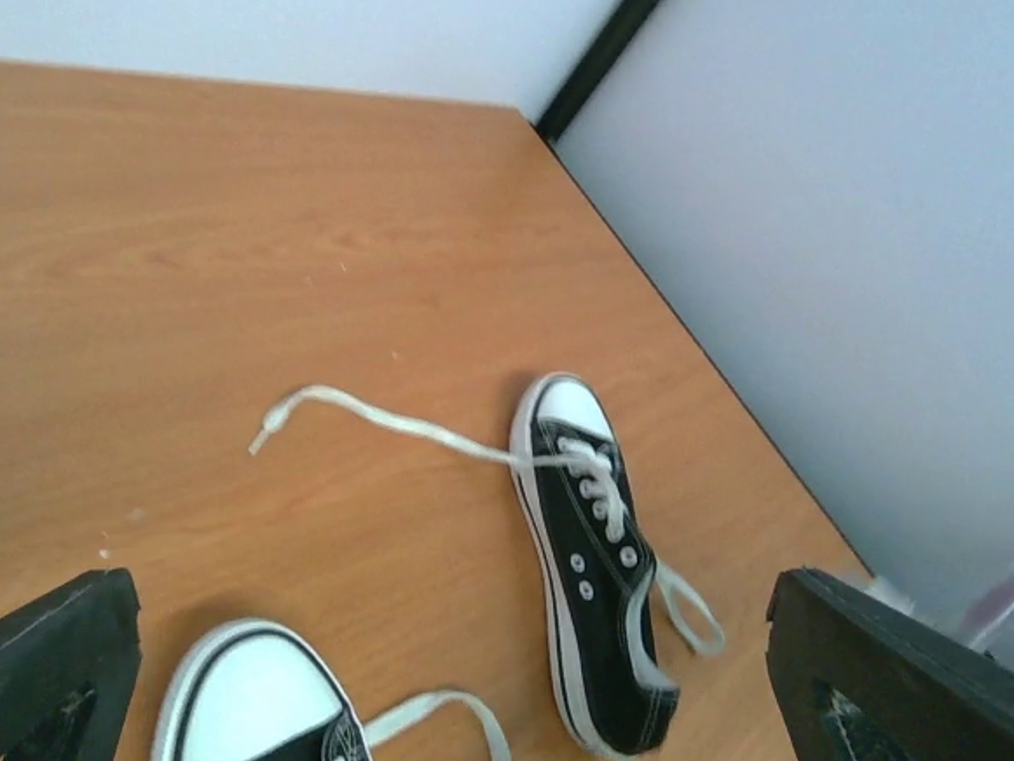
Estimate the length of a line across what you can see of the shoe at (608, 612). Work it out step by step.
True span ~ 20.4 cm
Edge pixels: (512, 433), (669, 725)
Apparent span = sqrt((669 - 512)**2 + (725 - 433)**2) = 332 px
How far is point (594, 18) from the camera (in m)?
0.769
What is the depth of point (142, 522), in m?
0.345
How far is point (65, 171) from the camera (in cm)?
45.2
